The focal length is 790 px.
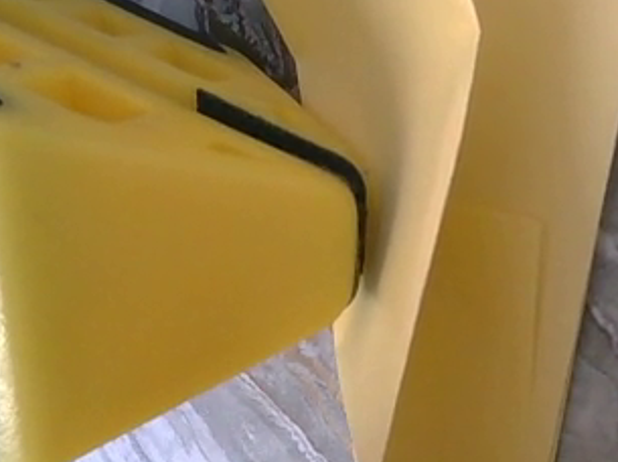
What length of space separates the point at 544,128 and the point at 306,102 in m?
0.04

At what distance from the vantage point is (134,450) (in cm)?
15.4

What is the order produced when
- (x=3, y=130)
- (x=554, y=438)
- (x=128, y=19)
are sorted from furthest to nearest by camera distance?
(x=128, y=19) → (x=554, y=438) → (x=3, y=130)

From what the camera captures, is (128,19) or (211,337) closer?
(211,337)

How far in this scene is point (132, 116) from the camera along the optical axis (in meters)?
0.08

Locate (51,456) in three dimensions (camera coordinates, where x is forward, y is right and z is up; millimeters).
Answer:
(71, -23, -21)

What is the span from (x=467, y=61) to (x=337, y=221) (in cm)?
2.1

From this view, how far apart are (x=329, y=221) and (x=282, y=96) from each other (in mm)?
29

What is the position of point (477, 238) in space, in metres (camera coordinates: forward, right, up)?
(0.085, 0.018, -0.001)

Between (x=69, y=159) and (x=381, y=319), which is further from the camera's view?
(x=381, y=319)

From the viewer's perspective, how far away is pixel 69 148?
0.212ft

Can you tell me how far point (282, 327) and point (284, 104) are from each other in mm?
33

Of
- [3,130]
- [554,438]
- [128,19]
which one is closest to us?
[3,130]

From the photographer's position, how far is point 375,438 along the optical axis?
9.5 cm

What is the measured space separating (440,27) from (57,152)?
0.04 metres

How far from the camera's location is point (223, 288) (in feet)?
0.25

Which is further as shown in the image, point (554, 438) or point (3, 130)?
point (554, 438)

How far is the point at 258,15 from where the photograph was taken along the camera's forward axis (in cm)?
11.8

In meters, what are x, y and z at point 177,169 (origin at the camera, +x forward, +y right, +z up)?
(0.070, -0.012, 0.005)

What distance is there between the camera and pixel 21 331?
67 mm

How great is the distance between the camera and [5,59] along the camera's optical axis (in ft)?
0.26

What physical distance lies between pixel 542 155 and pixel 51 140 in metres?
0.05

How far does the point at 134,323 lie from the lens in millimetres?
72
